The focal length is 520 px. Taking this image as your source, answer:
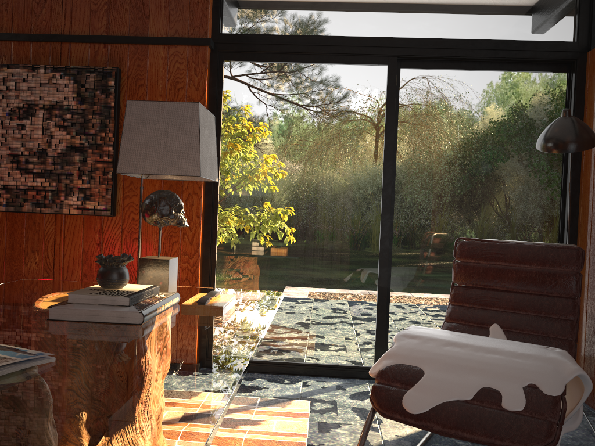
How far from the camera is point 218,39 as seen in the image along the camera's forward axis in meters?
3.08

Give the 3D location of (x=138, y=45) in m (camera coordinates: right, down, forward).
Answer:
(-0.94, -1.05, 3.04)

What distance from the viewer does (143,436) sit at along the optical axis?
2.50ft

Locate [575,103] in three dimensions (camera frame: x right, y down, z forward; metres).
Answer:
(1.60, -0.69, 2.97)

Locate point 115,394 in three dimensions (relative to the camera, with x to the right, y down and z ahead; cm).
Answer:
(-33, 31, 93)

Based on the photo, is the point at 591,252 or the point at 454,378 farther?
the point at 591,252

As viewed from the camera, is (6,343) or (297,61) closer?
(6,343)

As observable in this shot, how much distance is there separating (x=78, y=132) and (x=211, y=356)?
2.28 meters

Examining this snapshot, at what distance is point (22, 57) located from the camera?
3080 mm

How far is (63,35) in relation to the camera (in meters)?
3.05

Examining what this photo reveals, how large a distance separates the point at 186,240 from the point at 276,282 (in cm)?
59

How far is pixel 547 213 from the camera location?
3055 millimetres

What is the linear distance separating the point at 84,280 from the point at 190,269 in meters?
0.65

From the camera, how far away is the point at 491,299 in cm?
249

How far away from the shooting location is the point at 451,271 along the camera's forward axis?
309cm

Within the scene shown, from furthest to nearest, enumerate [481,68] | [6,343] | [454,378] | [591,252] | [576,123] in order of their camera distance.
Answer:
[481,68] > [591,252] > [576,123] > [454,378] > [6,343]

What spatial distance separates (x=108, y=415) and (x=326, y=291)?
2.31 m

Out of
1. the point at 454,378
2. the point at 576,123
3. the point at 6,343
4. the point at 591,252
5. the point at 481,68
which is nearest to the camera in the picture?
the point at 6,343

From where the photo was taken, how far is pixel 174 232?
120 inches

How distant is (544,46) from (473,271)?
1435mm

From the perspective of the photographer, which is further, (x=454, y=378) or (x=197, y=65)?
(x=197, y=65)

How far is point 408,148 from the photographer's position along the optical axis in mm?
3091

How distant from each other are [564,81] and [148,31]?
97.2 inches
